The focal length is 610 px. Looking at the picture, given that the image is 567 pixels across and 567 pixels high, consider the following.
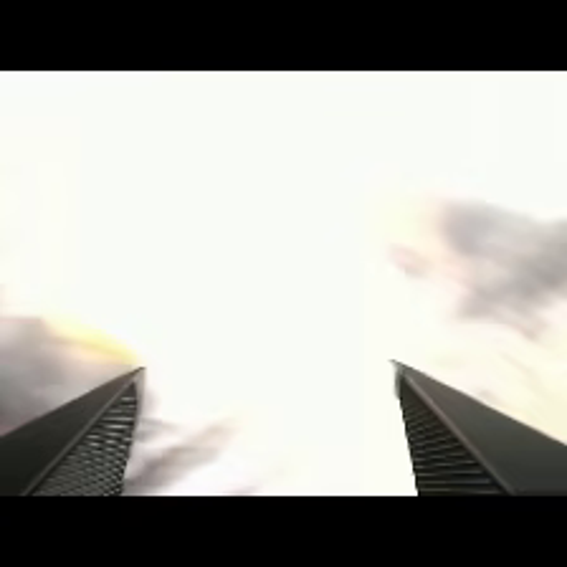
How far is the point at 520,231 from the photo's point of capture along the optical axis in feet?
1.127

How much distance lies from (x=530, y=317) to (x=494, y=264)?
3.8 centimetres

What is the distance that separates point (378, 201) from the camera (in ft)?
1.108

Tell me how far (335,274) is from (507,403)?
0.420 feet

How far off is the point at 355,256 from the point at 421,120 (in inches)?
3.27

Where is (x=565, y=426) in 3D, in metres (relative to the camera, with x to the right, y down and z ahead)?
(0.178, 0.079, 0.359)

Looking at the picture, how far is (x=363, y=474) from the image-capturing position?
35.8 cm

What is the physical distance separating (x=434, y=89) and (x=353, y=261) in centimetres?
10.4

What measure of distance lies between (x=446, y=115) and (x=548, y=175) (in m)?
0.067

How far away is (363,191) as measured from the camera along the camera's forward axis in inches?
13.26

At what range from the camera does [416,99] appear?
0.333m

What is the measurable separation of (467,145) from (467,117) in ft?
0.050

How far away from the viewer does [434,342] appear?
13.72 inches

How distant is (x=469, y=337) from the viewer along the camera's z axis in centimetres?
34.9

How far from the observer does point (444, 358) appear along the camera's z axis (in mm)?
350

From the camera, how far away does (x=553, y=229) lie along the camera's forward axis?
34.4 cm

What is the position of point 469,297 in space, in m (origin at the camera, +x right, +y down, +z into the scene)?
(0.117, 0.002, 0.346)

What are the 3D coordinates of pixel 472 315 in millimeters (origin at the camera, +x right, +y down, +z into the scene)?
(119, 12, 347)
